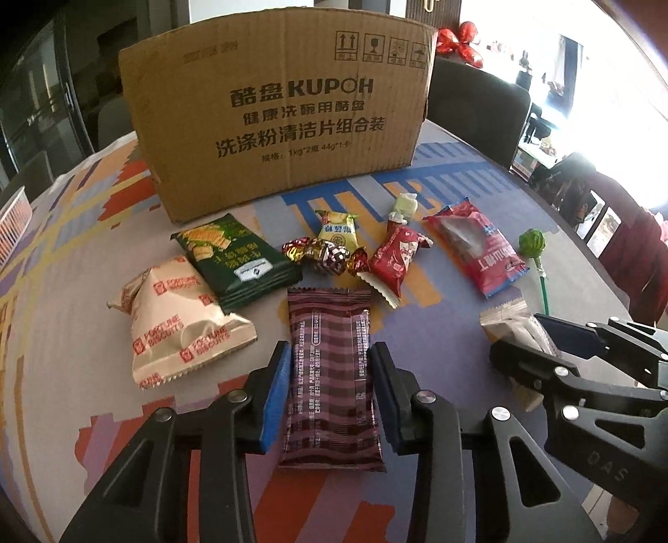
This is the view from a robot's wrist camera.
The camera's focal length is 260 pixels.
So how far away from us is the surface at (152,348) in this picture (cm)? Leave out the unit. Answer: 9.2
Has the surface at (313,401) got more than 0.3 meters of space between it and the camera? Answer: no
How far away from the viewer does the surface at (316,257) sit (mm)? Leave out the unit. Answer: 139
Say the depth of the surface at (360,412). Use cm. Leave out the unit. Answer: 10.3
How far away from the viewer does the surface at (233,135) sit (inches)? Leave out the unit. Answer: 5.6
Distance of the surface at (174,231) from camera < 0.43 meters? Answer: yes
